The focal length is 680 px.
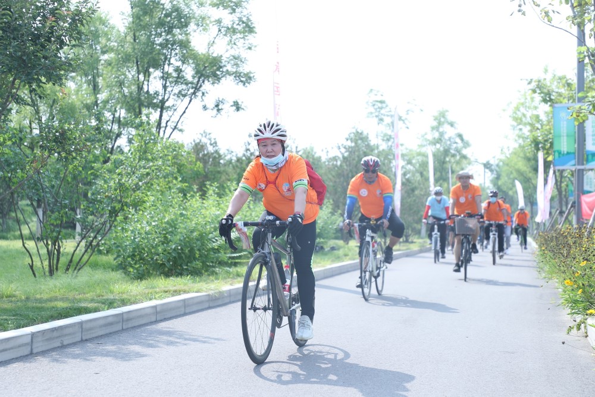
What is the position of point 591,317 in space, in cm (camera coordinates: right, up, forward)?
(282, -114, 647)

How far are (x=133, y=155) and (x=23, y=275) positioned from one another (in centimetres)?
273

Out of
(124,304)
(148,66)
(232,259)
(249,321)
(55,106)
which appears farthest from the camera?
(148,66)

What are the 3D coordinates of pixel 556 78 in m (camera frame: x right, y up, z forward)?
(12.03, 5.57, 31.42)

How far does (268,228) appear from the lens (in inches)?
218

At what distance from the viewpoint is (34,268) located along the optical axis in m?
12.1

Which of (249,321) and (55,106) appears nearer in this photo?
(249,321)

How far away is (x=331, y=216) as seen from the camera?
70.3ft

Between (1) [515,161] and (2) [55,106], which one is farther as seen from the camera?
(1) [515,161]

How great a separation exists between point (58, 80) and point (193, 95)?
64.3ft

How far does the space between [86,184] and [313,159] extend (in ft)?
80.2

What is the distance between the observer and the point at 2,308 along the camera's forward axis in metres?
7.01

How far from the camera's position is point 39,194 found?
11.0 meters

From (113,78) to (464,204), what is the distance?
17975 millimetres

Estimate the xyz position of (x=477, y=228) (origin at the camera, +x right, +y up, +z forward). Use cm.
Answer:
(335, -57, 1258)

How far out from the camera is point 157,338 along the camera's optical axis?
6402 millimetres

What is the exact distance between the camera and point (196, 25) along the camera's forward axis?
86.4 ft

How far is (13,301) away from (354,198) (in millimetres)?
4712

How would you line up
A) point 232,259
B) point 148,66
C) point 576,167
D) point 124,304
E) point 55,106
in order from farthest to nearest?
point 148,66, point 576,167, point 232,259, point 55,106, point 124,304

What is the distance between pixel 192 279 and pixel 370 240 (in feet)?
9.32

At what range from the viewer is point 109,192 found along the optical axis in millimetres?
11289

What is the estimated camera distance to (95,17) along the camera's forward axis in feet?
87.4

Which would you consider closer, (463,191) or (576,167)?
(463,191)
